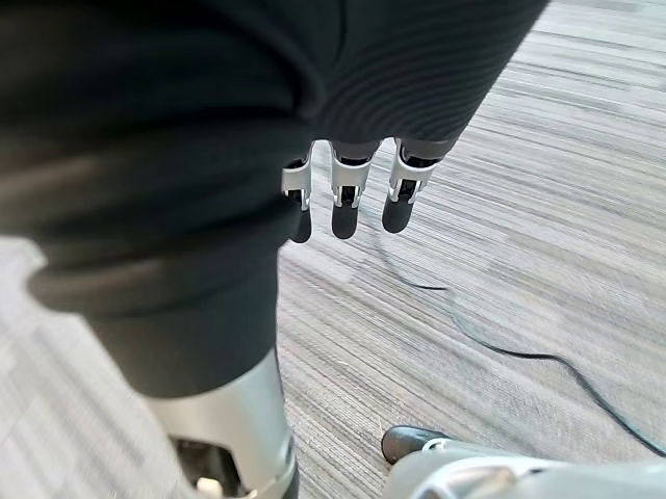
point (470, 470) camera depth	0.270m
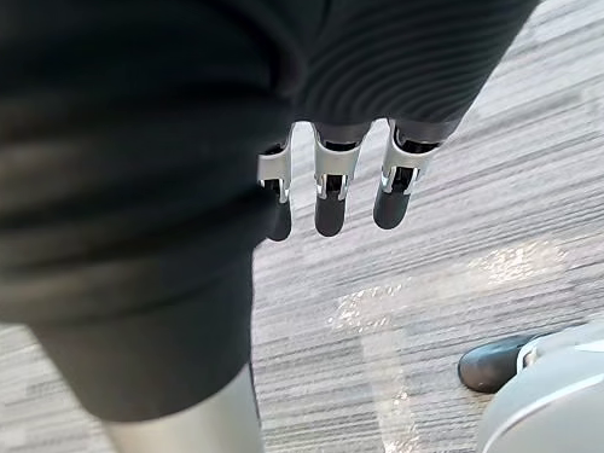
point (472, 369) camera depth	0.487m
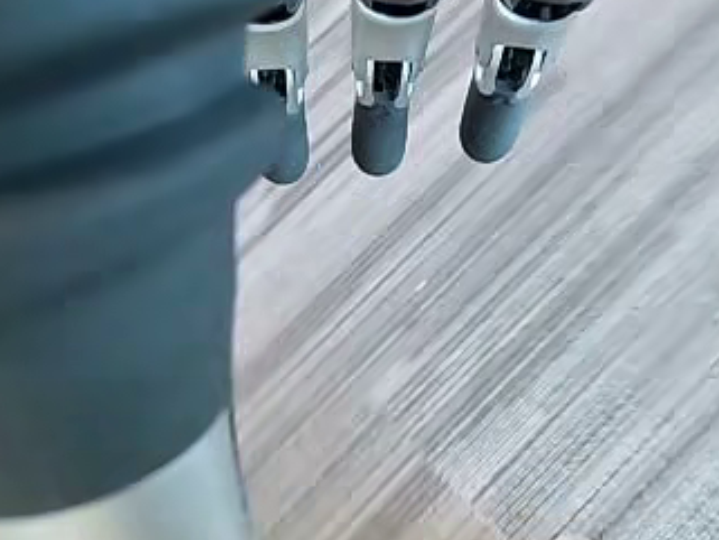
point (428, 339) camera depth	0.618m
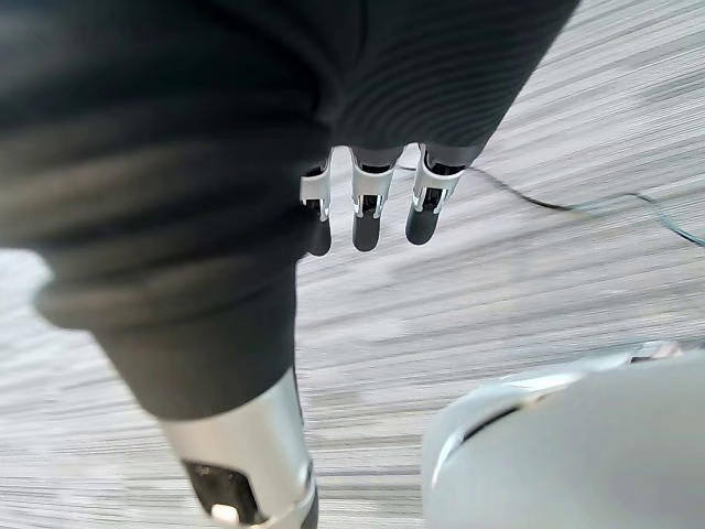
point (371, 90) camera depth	0.069m
